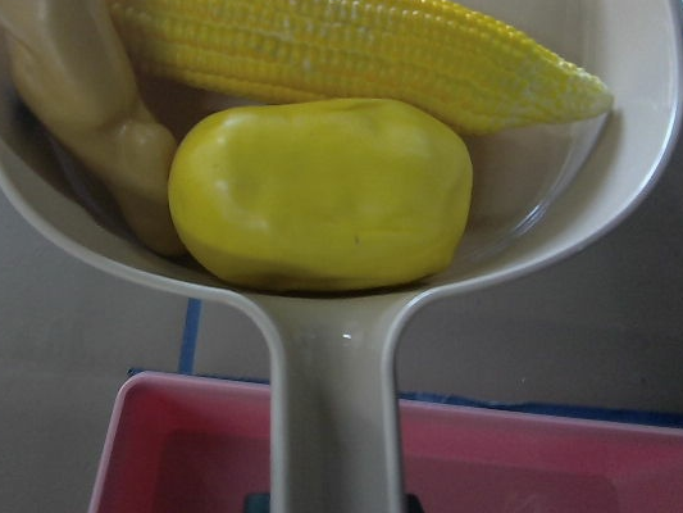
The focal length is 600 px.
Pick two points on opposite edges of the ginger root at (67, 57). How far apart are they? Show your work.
Actual span ~ 3.3 cm
Edge pixels: (21, 93), (110, 24)
Span in pixels = sqrt((110 - 21)**2 + (93 - 24)**2) = 113 px
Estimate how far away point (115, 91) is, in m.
0.167
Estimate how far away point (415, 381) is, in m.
0.417
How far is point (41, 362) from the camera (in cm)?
41.0
